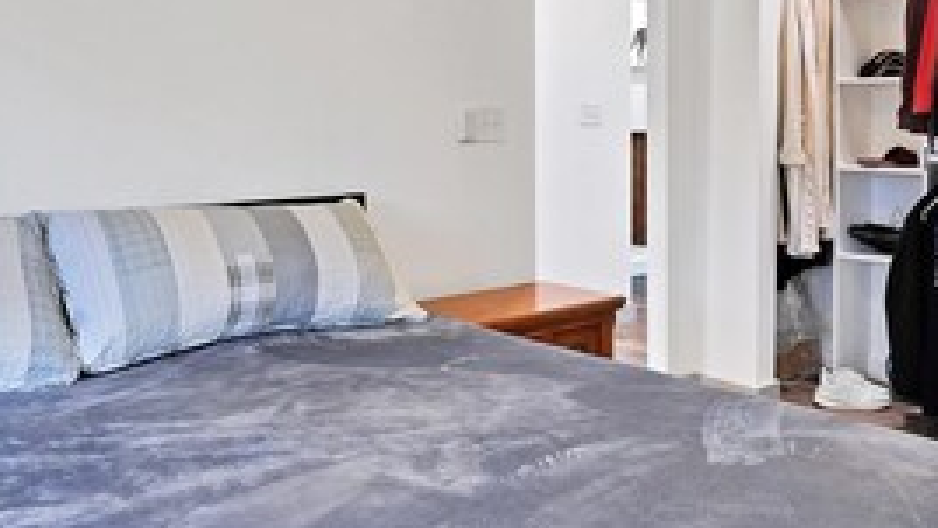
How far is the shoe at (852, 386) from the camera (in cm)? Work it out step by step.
Opposite edges: (814, 390), (892, 397)
Real size parallel to the image plane ≈ 31.4 cm
Apparent size = √((892 - 814)² + (397 - 390)²) = 78 px
Focal length ≈ 1050 px
Depth = focal length × real size / apparent size = 1050 × 31.4 / 78 = 422.7 cm
